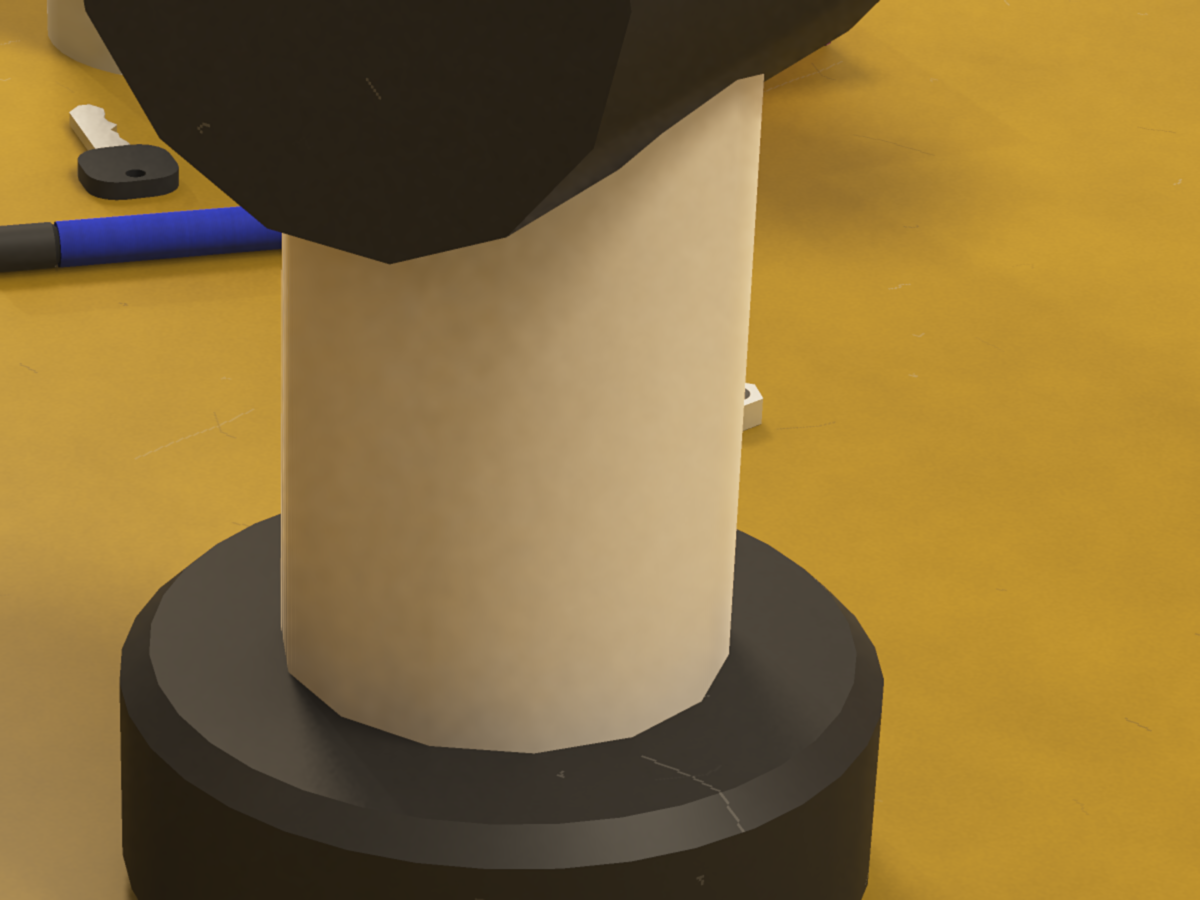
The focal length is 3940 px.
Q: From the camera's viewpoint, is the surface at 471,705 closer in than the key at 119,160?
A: Yep
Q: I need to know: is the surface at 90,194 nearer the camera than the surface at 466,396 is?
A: Nope
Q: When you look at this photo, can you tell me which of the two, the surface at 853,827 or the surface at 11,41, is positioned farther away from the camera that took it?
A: surface at 11,41
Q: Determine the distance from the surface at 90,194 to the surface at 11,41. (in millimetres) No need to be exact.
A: 86
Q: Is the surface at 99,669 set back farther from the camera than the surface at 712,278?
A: Yep
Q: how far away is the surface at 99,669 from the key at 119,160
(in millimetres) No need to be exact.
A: 193
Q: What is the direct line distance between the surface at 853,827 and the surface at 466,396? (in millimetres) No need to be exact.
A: 84
